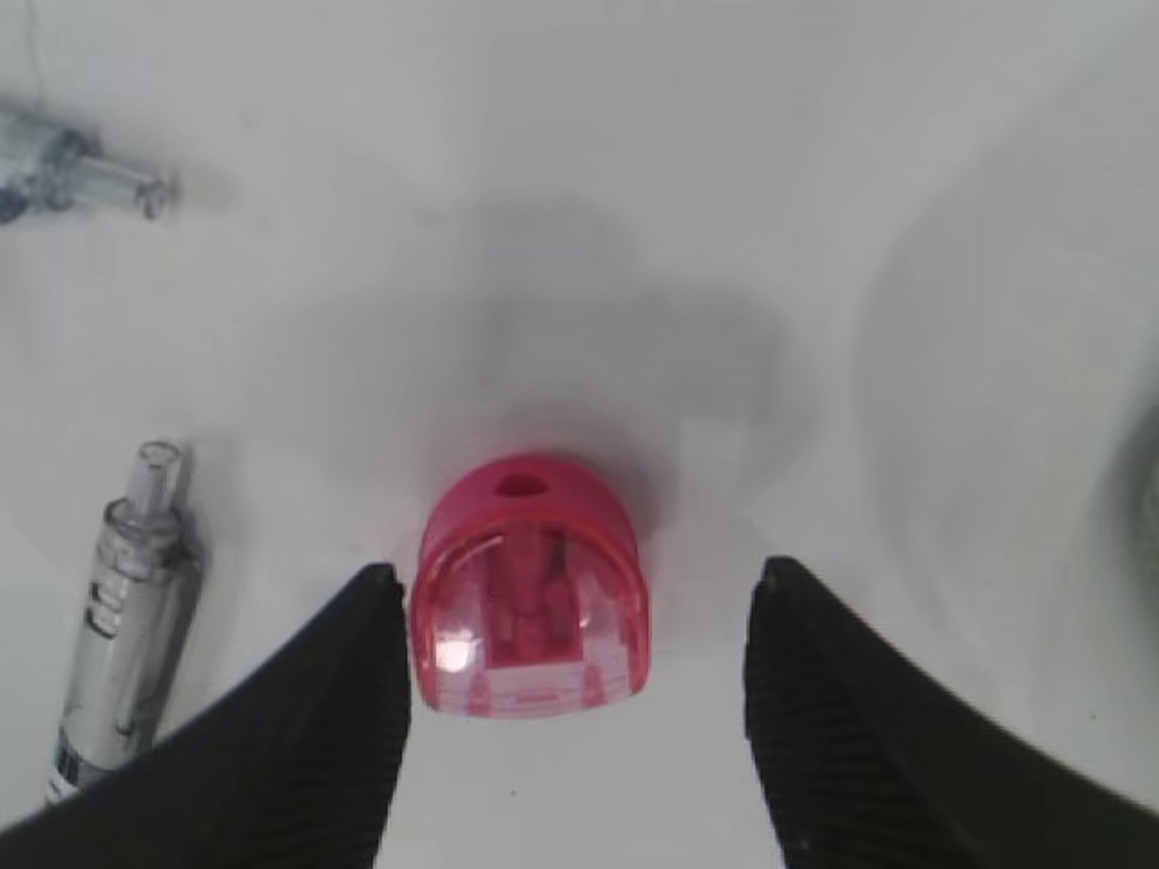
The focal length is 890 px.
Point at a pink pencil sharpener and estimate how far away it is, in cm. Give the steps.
Position in the image: (529, 587)
Opposite edges: (529, 453), (529, 716)
Span in the image = 716 − 453 = 263 px
True span ≈ 4.1 cm
Depth = focal length × true span ÷ span in the image = 890 × 4.1 ÷ 263 = 13.9 cm
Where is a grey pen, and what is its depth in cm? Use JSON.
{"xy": [129, 614], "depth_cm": 13.8}
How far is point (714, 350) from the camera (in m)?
0.14
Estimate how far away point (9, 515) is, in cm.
14.1
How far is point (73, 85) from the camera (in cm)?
11.8
